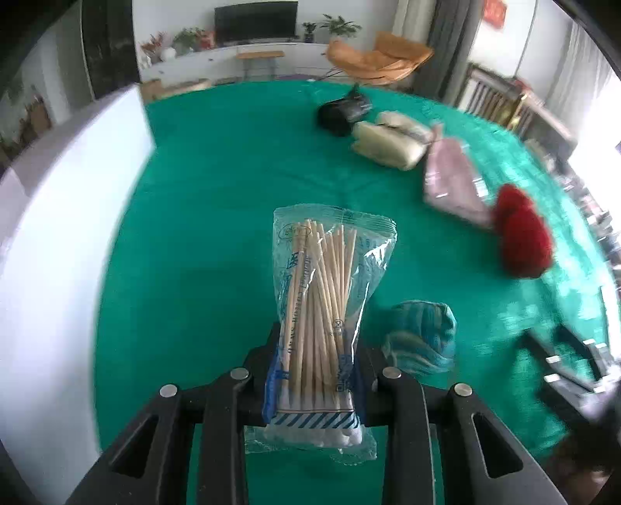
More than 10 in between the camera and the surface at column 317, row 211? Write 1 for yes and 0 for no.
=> 0
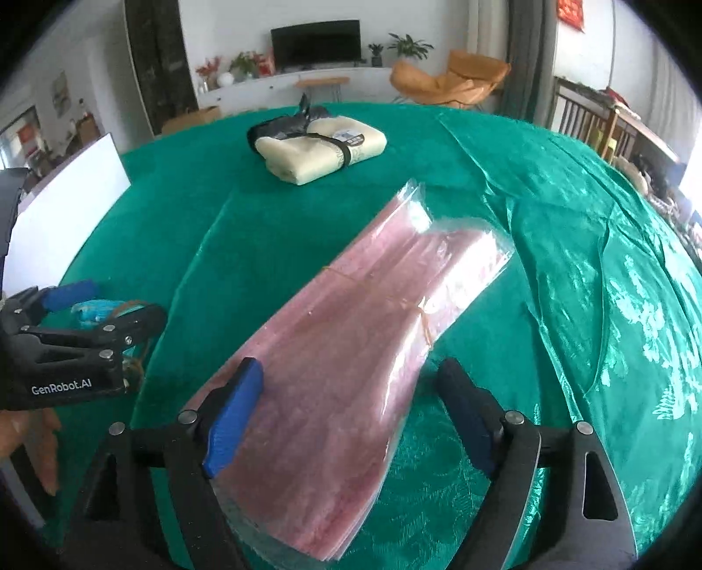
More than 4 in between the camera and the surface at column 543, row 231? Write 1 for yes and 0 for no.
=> 1
